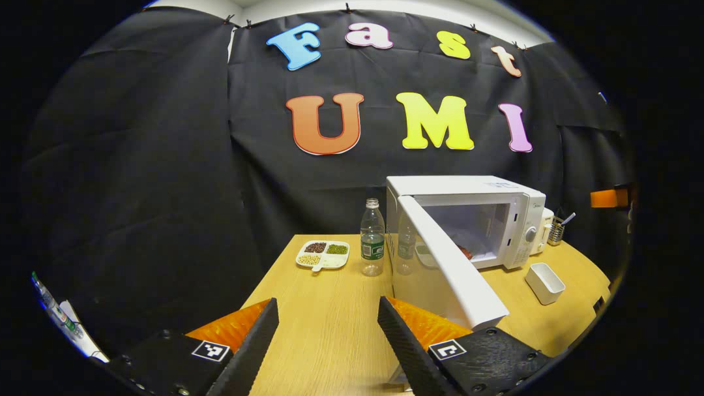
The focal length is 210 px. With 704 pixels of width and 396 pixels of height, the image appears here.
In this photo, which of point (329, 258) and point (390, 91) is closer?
point (329, 258)

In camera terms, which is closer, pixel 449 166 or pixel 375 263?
pixel 375 263

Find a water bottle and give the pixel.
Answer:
(371, 237)

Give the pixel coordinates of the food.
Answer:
(465,252)

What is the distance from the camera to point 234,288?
2.197ft

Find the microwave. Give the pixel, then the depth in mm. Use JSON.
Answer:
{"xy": [484, 195], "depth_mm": 388}

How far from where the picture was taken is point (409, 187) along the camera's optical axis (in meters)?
0.46

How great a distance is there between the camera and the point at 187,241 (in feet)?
1.71

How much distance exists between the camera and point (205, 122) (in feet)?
1.85

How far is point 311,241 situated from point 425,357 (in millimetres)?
630

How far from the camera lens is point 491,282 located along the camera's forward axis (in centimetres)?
39.2

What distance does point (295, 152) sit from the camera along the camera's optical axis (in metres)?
0.76

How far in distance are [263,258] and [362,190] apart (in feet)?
1.76

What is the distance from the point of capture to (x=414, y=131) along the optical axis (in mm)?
796

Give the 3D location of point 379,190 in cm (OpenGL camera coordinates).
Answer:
(10.6, 3.5, -81.0)

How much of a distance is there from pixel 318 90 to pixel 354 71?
188mm

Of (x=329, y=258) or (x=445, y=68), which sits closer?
(x=329, y=258)

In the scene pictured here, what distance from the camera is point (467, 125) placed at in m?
0.79

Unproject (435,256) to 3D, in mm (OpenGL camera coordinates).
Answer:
(80, -60, -179)

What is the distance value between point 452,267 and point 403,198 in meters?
0.24
